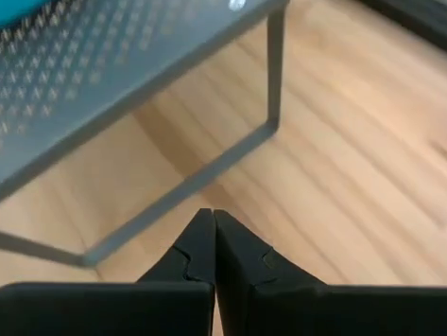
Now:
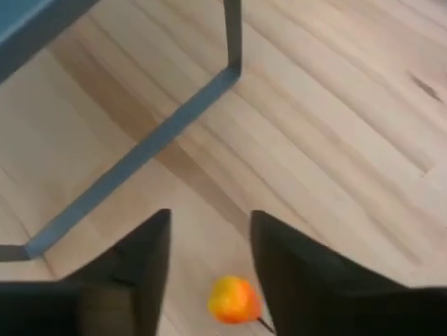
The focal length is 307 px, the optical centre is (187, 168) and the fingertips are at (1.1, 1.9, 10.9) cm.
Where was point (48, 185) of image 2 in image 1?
[106, 207]
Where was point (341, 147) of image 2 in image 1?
[364, 198]
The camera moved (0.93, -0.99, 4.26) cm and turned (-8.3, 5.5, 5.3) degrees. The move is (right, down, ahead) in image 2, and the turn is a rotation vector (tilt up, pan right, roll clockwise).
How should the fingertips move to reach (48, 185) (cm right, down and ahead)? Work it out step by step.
Match in image 1: (106, 207)
Lens distortion: small
With the camera's turn undone = (106, 207) rotated by (8.3, -5.5, -5.3) degrees = (77, 172)
Parallax in x = 77 - 48 = 29 px
Pixels from centre = 77 - 187 = -110 px
Depth = (focal length × move right - pixels from centre × move ahead) / parallax = (307 × 0.93 - (-110) × 4.26) / 29 = (285.51 - (-468.6)) / 29 = 754.11 / 29 = 26.0 cm
Right of the camera = (x - centre x) × depth / focal length = (48 - 187) × 26.0 / 307 = -11.8 cm
Down from the camera = (y - centre y) × depth / focal length = (185 - 168) × 26.0 / 307 = 1.4 cm
Offset = (right, down, depth) - fingertips = (-11.8, 1.4, 26.0) - (1.1, 1.9, 10.9) = (-12.9, -0.5, 15.1) cm
Between the fingers? no
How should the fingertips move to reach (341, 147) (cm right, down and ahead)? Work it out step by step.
Match in image 1: (364, 198)
Lens distortion: small
With the camera's turn undone = (364, 198) rotated by (8.3, -5.5, -5.3) degrees = (327, 139)
Parallax in x = 327 - 341 = -14 px
Pixels from centre = 327 - 187 = 140 px
Depth = (focal length × move right - pixels from centre × move ahead) / parallax = (307 × 0.93 - 140 × 4.26) / (-14) = (285.51 - 596.4) / (-14) = -310.89 / (-14) = 22.2 cm
Right of the camera = (x - centre x) × depth / focal length = (341 - 187) × 22.2 / 307 = 11.1 cm
Down from the camera = (y - centre y) × depth / focal length = (147 - 168) × 22.2 / 307 = -1.5 cm
Offset = (right, down, depth) - fingertips = (11.1, -1.5, 22.2) - (1.1, 1.9, 10.9) = (10.0, -3.4, 11.3) cm
Between the fingers? no
